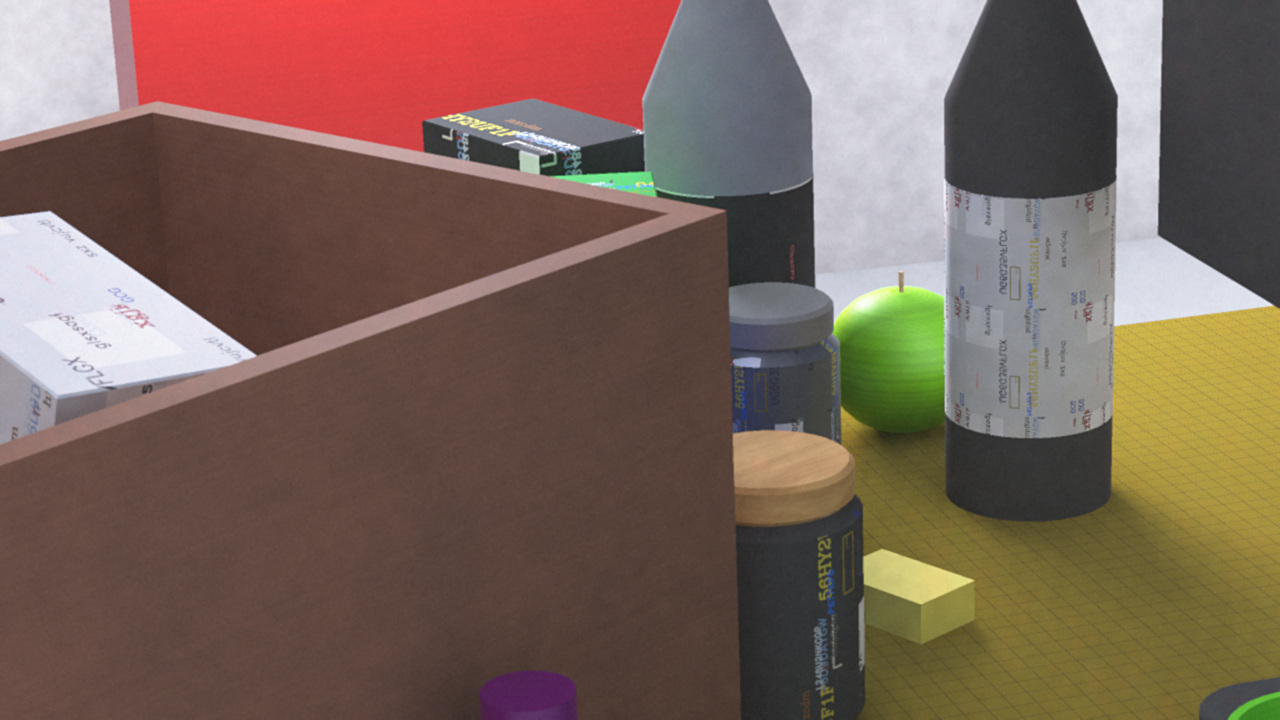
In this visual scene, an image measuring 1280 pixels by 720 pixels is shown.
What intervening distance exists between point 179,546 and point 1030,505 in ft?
1.83

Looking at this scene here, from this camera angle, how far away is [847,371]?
135.9 cm

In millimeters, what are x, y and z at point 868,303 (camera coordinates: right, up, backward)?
(110, 27, -1367)

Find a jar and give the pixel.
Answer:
[798, 578]

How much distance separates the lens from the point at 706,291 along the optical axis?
0.96 m

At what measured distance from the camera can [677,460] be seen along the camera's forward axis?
964 millimetres

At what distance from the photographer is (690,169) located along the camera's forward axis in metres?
1.25

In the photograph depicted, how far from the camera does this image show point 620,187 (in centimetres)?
120.3

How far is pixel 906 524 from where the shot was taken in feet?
4.17

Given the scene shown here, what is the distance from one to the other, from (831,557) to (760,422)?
15.7cm

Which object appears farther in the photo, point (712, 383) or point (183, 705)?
point (712, 383)

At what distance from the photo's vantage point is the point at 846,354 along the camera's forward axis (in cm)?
135.9

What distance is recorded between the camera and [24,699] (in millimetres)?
767

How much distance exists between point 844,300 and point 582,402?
9.295 ft

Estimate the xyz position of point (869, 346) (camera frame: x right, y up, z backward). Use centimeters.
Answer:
(11.0, 0.6, -135.1)

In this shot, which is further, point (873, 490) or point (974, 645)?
point (873, 490)

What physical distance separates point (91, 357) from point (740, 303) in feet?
1.40

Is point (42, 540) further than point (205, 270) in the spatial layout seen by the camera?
No
